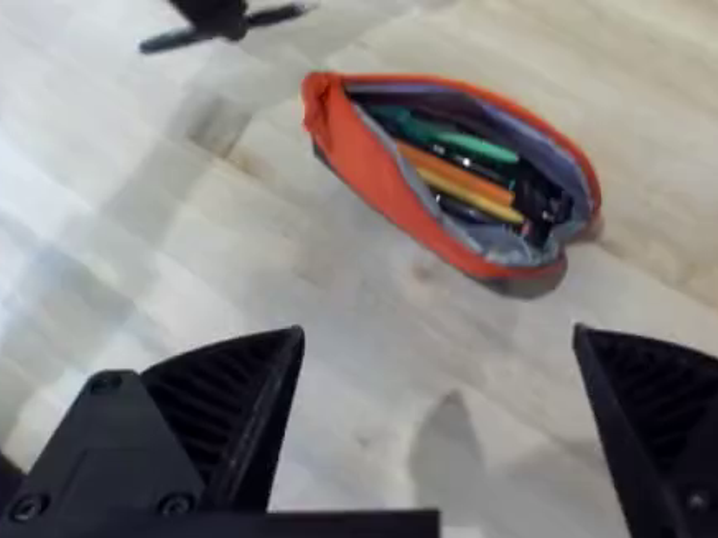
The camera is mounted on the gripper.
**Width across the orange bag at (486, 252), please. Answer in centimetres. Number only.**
10.7

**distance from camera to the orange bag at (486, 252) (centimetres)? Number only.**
39.1

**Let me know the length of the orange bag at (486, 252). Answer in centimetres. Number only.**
19.5

